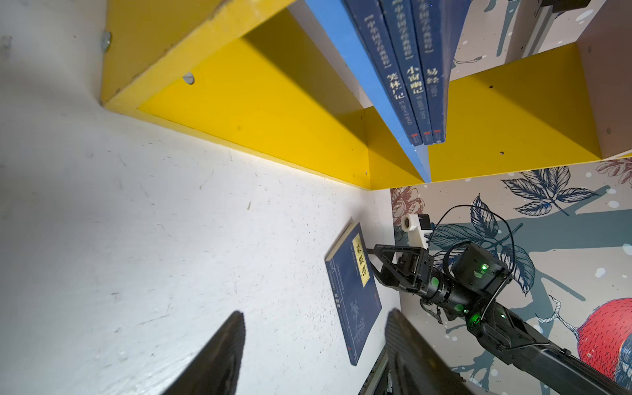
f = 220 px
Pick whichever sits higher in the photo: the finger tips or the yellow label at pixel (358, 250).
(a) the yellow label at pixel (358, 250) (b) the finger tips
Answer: (a)
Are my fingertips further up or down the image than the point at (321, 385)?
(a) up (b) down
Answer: (a)
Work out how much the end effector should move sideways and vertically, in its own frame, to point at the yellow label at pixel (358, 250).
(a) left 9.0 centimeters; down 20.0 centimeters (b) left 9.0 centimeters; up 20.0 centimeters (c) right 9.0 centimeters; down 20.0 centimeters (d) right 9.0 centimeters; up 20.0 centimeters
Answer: (c)
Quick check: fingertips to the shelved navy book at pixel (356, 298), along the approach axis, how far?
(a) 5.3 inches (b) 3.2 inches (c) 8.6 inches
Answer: (c)
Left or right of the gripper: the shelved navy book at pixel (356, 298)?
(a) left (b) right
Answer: (b)
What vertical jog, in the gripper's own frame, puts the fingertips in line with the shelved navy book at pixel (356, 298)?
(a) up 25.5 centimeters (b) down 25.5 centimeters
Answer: (b)
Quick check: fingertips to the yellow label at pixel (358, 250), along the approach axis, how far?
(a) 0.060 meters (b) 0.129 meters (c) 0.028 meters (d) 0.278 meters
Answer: (d)
